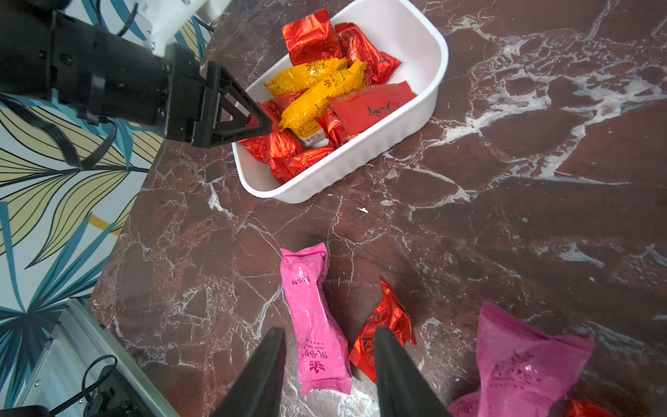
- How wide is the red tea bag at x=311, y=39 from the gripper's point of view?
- 5.6 centimeters
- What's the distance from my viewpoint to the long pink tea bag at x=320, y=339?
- 21.4 centimeters
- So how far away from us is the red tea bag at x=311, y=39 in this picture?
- 26.6 centimeters
